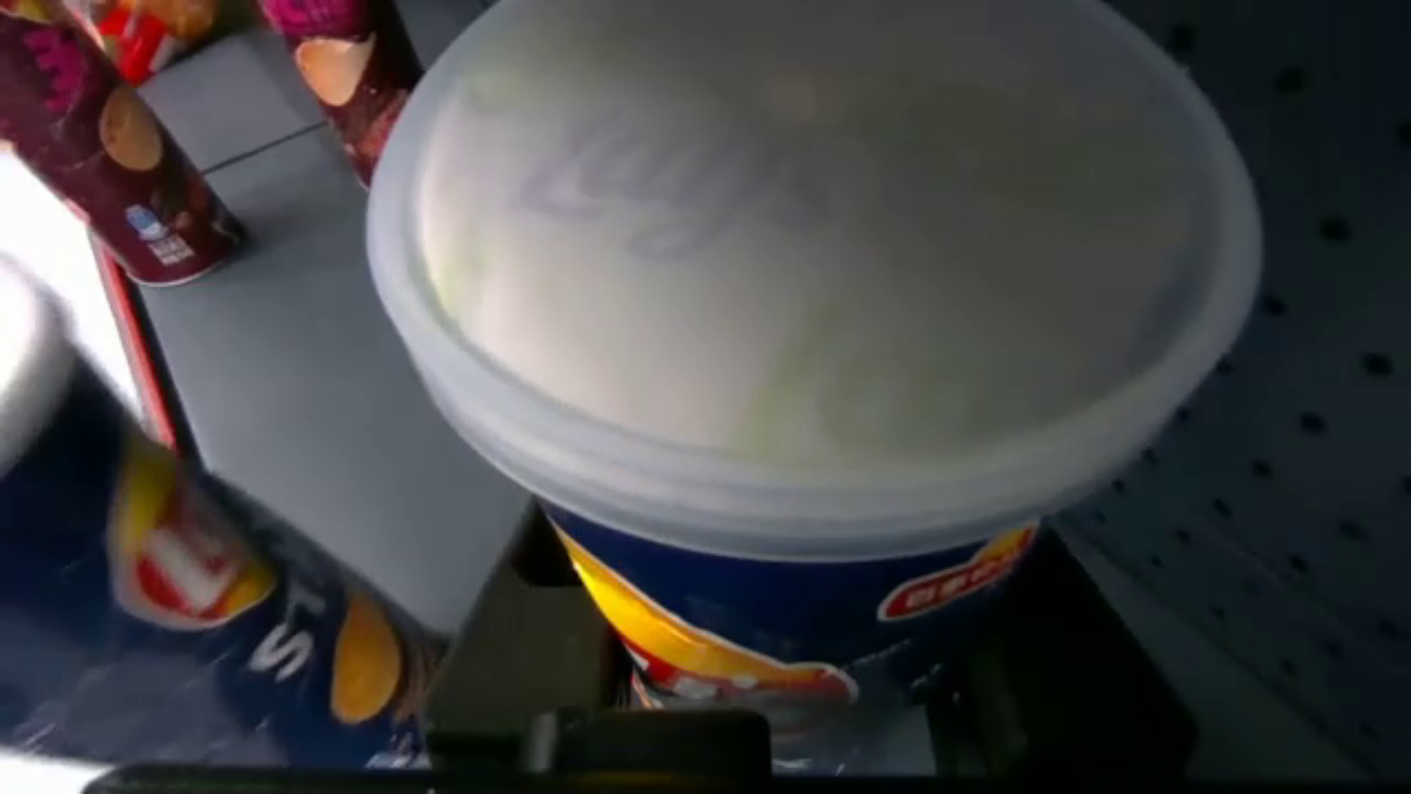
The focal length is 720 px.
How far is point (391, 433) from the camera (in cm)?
34.3
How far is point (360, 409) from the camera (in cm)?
35.4
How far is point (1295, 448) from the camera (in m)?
0.207
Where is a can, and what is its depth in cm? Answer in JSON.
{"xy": [84, 133], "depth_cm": 34.4}
